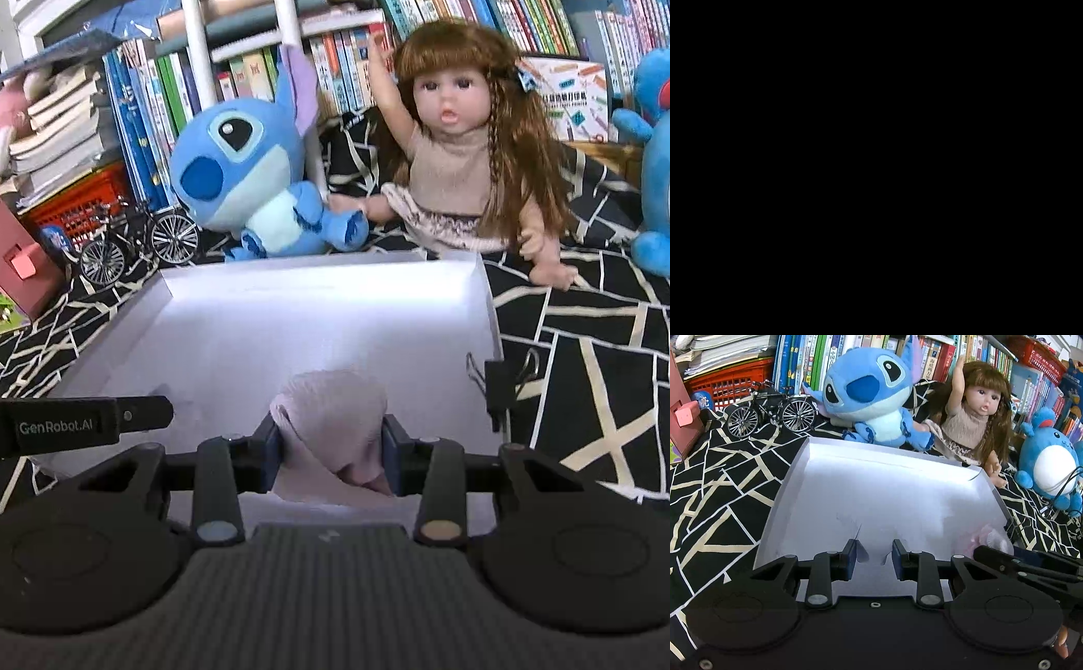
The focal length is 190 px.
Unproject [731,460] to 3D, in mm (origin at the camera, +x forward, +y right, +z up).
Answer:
(240, -228, 59)

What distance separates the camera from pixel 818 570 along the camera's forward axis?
0.255 feet

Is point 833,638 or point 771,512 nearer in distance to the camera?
point 833,638

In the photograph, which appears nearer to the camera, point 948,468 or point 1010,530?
point 1010,530

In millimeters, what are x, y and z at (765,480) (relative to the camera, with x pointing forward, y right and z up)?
(230, -148, 24)

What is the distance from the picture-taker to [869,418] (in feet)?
0.953

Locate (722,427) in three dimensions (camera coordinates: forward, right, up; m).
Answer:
(0.290, -0.319, 0.146)

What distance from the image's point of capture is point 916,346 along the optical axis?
26.3cm

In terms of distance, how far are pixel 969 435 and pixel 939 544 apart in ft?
0.813

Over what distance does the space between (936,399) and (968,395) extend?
0.078 metres

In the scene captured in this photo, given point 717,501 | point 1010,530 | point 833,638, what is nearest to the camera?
point 833,638

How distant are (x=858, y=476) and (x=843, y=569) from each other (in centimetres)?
18.4

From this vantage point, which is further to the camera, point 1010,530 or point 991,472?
point 991,472

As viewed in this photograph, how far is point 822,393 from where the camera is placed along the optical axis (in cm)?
30.6

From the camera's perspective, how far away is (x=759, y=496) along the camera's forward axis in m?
0.209

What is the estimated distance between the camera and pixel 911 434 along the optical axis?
31.5cm

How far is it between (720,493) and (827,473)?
0.510 feet

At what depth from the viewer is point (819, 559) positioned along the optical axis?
0.290 ft

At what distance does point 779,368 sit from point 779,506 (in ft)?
0.974

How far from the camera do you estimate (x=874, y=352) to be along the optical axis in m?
0.227

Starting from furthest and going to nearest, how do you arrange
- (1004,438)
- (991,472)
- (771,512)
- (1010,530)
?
1. (991,472)
2. (1004,438)
3. (1010,530)
4. (771,512)

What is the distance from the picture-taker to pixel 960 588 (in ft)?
0.222

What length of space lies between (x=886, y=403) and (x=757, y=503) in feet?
0.743
